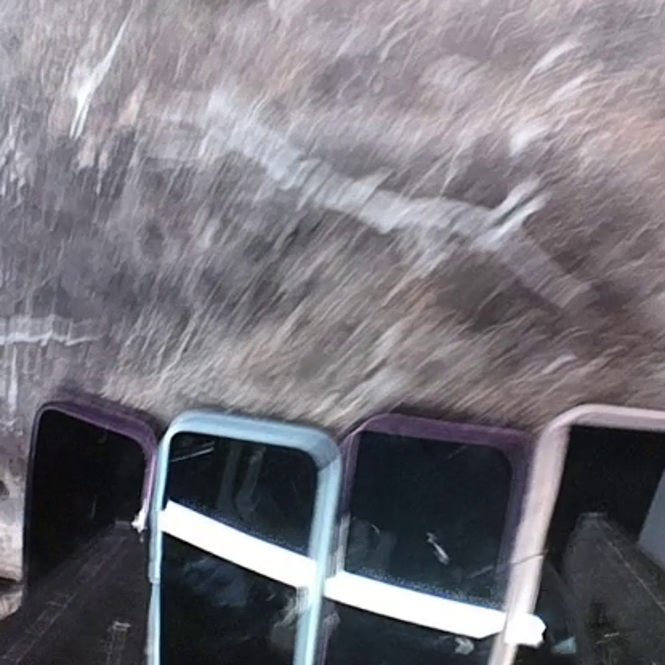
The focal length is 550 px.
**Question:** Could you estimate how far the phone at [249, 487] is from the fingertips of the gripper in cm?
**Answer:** 13.1

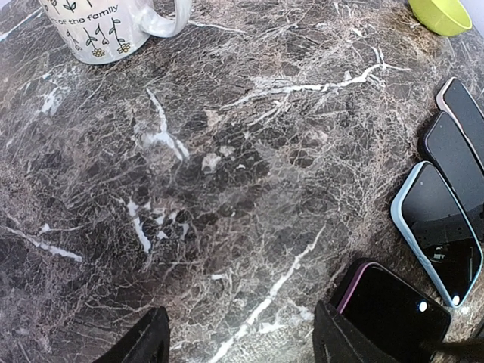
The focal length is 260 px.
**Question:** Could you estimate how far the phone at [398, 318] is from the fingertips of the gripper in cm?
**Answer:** 16.0

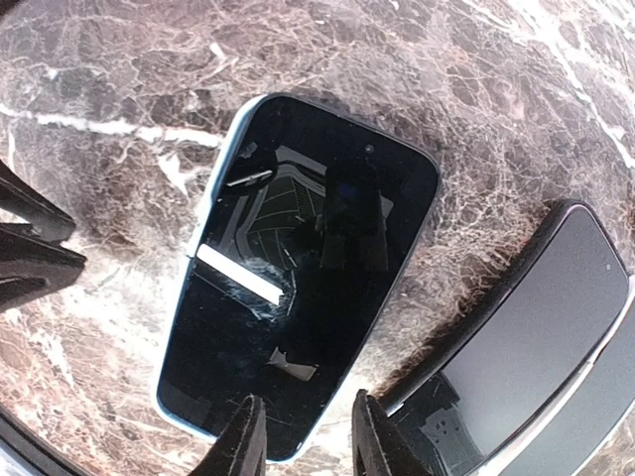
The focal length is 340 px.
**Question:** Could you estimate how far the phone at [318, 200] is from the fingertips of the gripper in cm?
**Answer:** 6.9

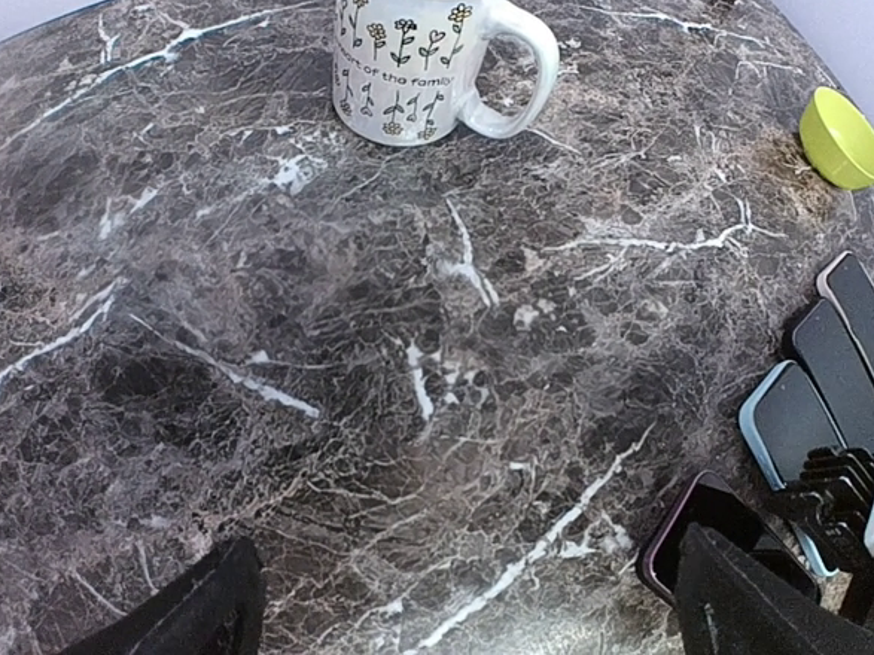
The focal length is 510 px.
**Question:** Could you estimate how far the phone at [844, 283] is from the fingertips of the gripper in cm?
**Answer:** 41.5

